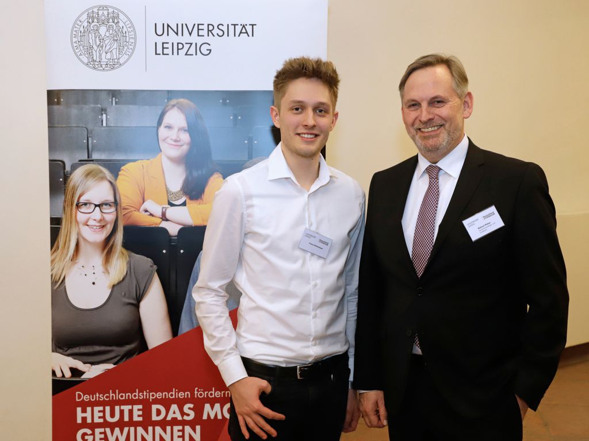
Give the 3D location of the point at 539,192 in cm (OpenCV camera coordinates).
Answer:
(75, -9, 148)

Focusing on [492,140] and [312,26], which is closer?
[312,26]

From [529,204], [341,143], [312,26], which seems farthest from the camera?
[341,143]

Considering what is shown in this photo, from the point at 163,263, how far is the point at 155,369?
0.55m

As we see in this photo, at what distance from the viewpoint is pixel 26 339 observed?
265cm

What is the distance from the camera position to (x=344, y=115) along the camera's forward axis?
350 cm

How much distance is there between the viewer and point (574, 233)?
4102 mm

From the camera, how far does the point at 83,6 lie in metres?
2.39

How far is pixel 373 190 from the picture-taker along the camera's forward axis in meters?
1.84

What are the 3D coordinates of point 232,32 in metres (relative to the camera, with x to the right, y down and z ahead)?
(-0.31, -0.95, 2.43)

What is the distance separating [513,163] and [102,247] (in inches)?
76.8

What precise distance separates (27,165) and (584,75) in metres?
4.29

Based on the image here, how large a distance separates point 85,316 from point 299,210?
56.9 inches

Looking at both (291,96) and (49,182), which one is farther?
(49,182)

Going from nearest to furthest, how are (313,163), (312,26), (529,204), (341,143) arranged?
(529,204) < (313,163) < (312,26) < (341,143)

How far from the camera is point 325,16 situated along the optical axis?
2434 millimetres

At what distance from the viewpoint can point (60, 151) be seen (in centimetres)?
246

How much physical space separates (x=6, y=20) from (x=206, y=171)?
54.6 inches

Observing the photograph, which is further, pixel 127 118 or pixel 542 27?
pixel 542 27

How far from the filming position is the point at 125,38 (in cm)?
241

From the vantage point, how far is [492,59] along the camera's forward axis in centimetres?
373

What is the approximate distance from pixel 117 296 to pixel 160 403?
0.60m

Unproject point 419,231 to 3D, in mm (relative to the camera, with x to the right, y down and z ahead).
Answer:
(411, 37, 1597)
